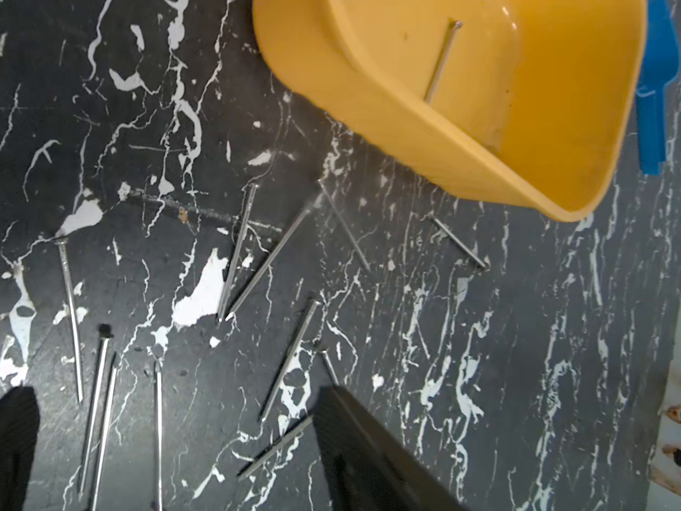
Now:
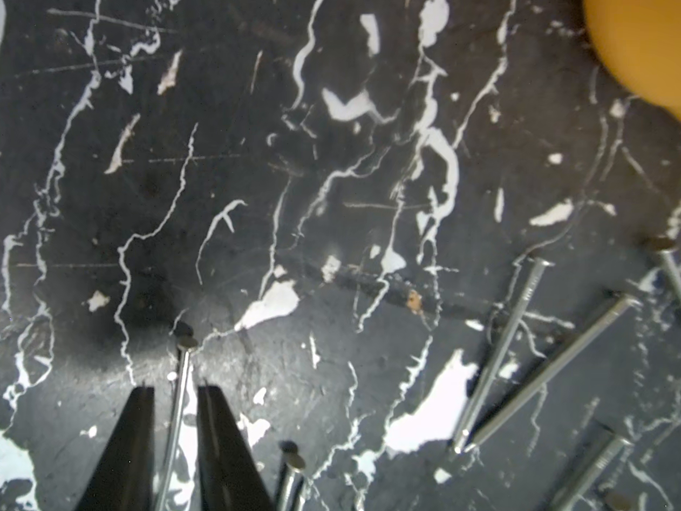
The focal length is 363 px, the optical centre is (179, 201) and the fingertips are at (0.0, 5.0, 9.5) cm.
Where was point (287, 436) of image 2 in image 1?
[101, 320]
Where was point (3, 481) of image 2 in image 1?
out of view
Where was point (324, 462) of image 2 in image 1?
[131, 338]
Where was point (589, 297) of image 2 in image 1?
[288, 212]
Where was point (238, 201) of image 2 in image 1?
[53, 141]
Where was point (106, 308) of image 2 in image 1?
out of view
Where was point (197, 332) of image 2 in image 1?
[25, 239]
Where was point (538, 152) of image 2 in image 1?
[247, 119]
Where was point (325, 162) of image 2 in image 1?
[114, 117]
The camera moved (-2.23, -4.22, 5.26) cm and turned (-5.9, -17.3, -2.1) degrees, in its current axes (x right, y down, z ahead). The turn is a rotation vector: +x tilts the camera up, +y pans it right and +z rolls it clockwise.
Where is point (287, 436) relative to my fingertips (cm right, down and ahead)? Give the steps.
In image 1: (101, 320)
Lens distortion: small
Corrected for the turn = (101, 320) rotated by (5.9, 17.3, 2.1) degrees = (209, 277)
Shift in y = 277 - 436 = -159 px
Pixels from centre = 277 - 201 = 76 px
Depth = (focal length * move down - pixels from centre * move ahead) / shift = (363 * (-4.22) - 76 * 5.26) / (-159) = (-1531.86 - 399.76) / (-159) = -1931.62 / (-159) = 12.1 cm
Right of the camera: about 3.6 cm
Down from the camera: about 7.4 cm
Offset = (right, down, depth) - fingertips = (3.6, 7.4, 12.1) - (0.0, 5.0, 9.5) = (3.6, 2.4, 2.6) cm
Between the fingers? no
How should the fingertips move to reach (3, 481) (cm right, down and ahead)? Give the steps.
In image 1: out of view, so can't triangulate
Estimated depth: about 11.8 cm
Right of the camera: about -5.7 cm
Down from the camera: about 8.6 cm
Offset = (right, down, depth) - fingertips = (-5.7, 8.6, 11.8) - (0.0, 5.0, 9.5) = (-5.7, 3.6, 2.3) cm
Between the fingers? no
